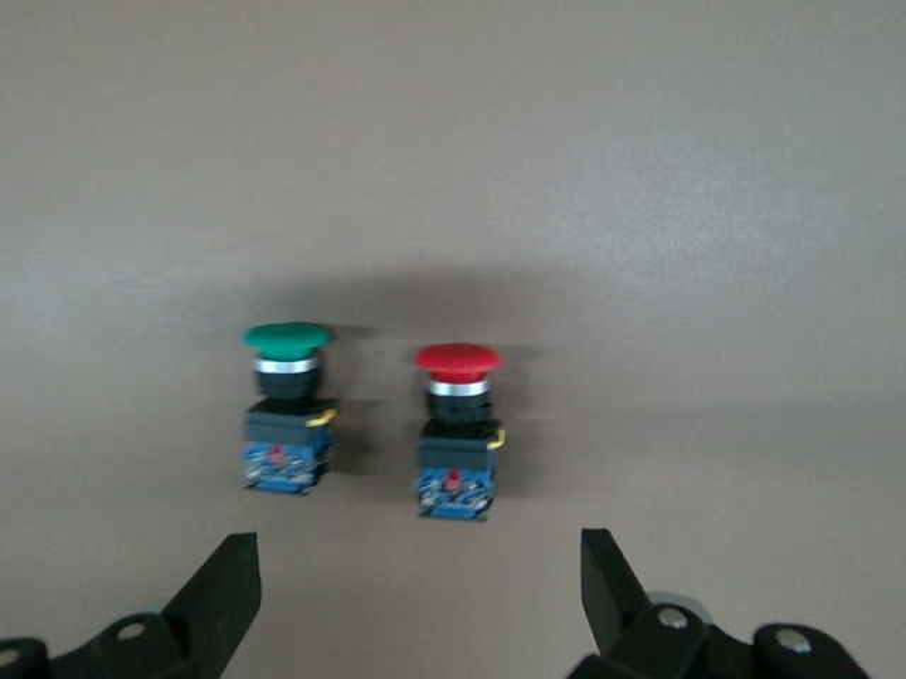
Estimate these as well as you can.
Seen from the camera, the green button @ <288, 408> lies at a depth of 0.267 m.
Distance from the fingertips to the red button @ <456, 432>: 0.094 m.
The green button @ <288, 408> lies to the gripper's left.
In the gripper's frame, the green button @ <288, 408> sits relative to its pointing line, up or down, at 0.015 m up.
